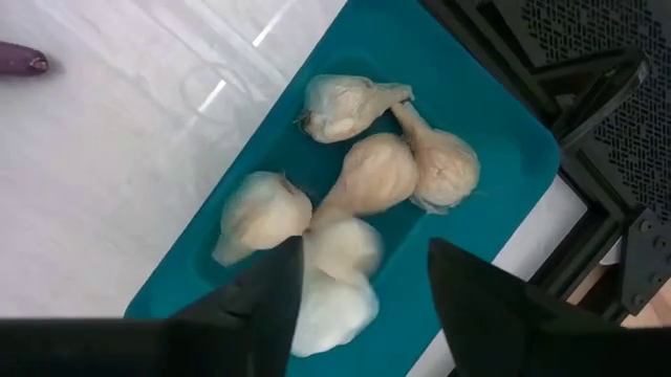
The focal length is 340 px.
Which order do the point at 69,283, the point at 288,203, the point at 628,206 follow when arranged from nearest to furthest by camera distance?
the point at 288,203, the point at 69,283, the point at 628,206

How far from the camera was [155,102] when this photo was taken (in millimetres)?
183

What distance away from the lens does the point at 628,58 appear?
0.205 m

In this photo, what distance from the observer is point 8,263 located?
182 millimetres

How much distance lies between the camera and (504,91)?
0.151 m

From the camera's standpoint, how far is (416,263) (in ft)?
0.678

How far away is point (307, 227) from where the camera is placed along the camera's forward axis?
7.02 inches

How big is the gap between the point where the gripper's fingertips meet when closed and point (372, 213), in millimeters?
70

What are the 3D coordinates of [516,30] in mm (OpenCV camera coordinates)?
(269, -237, 502)

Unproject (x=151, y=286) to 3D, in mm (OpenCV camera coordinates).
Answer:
(-109, 57, 199)

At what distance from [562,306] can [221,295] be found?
6.5cm

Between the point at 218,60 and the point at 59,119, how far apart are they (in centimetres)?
8.8

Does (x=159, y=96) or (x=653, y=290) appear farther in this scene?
(x=653, y=290)

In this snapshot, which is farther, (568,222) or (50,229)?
(568,222)

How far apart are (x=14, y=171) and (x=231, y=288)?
7.28 inches

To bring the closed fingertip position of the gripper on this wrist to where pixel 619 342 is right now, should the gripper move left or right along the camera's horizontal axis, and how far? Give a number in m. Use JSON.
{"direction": "right", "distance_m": 0.025}

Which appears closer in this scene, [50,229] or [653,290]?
[50,229]

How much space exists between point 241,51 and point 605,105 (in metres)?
0.210

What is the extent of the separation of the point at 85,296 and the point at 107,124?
0.328 ft

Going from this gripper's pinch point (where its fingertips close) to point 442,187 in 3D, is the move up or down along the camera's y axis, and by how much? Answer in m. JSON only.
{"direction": "up", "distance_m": 0.019}

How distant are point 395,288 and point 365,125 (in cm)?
10.4

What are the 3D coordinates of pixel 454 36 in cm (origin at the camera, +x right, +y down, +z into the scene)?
(7.1, -9.2, 20.2)

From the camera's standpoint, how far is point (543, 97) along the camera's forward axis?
0.690ft

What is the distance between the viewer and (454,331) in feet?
0.282

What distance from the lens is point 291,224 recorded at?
168mm

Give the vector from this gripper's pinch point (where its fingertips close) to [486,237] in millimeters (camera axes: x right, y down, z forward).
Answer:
(68, 6, 66)

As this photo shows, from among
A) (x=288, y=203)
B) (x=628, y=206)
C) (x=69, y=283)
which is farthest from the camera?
(x=628, y=206)
